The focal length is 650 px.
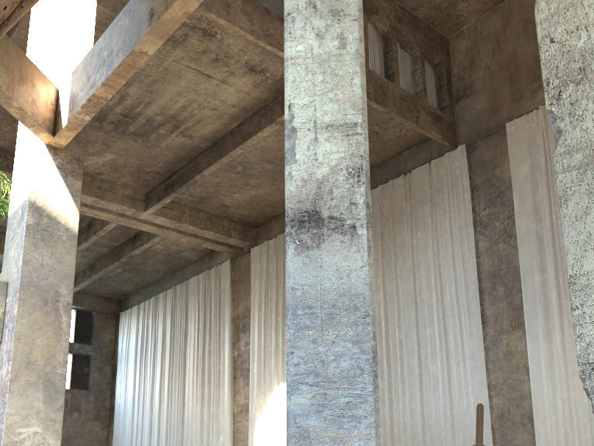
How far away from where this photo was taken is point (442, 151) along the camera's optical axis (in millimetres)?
14623

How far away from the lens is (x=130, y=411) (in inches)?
901

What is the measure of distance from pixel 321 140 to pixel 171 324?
2028 cm

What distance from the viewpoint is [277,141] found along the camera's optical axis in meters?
15.2

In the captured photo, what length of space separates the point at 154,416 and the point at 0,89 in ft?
53.9

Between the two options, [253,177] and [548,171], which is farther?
[253,177]

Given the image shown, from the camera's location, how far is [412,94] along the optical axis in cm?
1375

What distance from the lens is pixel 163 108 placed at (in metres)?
14.0

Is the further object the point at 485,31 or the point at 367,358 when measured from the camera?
the point at 485,31

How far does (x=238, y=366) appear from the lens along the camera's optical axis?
61.0 feet

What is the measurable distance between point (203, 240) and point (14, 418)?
12439 mm

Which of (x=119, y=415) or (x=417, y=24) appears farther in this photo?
(x=119, y=415)

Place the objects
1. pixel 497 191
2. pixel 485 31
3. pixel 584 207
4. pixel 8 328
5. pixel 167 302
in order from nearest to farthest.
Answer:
pixel 584 207 < pixel 8 328 < pixel 497 191 < pixel 485 31 < pixel 167 302

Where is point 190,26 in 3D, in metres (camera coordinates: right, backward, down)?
(-1.81, -11.77, -3.30)

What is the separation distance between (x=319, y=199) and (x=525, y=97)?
11.9m

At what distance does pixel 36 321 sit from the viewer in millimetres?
7256

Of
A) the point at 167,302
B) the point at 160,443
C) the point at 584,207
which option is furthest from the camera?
the point at 167,302

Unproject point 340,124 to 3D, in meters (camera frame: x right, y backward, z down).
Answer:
(0.17, -2.61, -0.38)

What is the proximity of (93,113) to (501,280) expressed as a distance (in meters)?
8.28

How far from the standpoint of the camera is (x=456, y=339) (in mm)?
12693

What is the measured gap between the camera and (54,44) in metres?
8.63

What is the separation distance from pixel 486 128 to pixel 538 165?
5.96 ft

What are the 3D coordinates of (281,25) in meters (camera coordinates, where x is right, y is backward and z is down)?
(-0.26, -11.67, -3.31)
